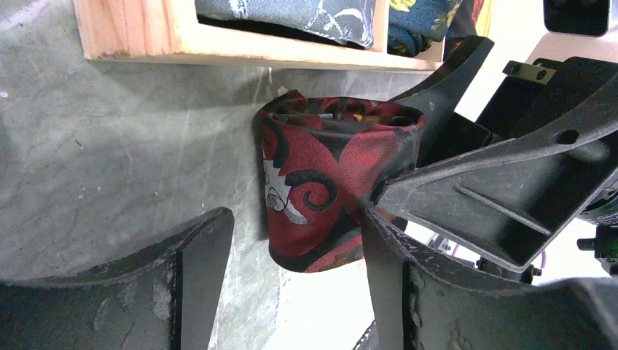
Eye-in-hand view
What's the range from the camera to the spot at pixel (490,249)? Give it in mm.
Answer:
153 mm
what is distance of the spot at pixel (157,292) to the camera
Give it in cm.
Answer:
7.5 cm
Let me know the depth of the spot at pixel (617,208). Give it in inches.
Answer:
7.9 in
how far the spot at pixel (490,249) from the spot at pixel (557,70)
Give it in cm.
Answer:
10.6 cm
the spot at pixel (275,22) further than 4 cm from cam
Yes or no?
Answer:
yes
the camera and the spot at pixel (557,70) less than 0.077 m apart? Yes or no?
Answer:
no
